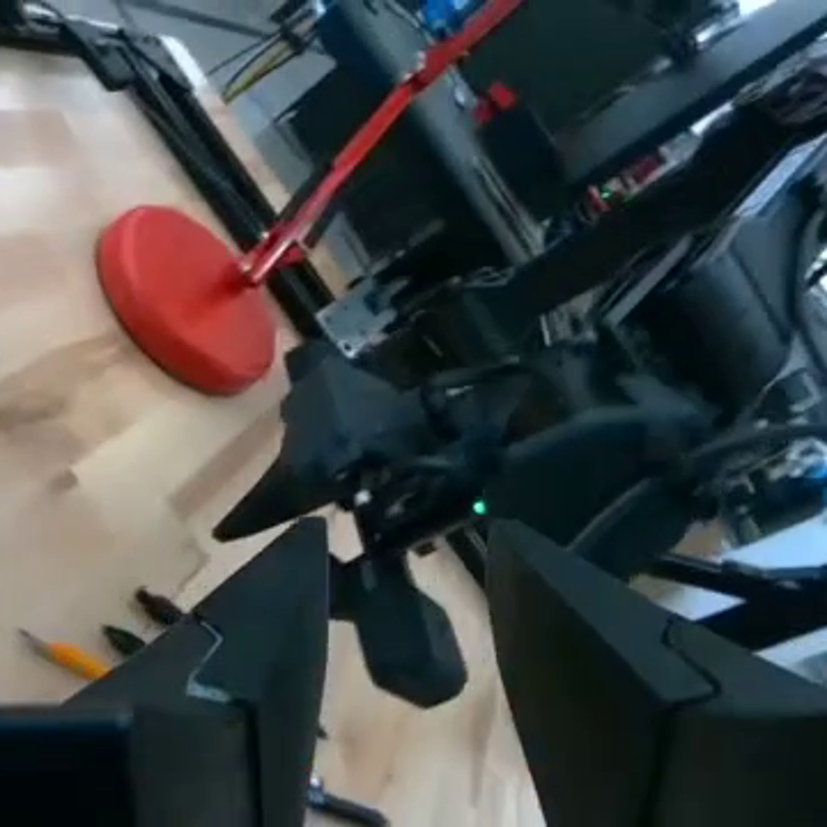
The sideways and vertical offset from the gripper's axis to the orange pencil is 13.3 cm to the left and 14.7 cm down.
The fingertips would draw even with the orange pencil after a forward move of 16.9 cm.
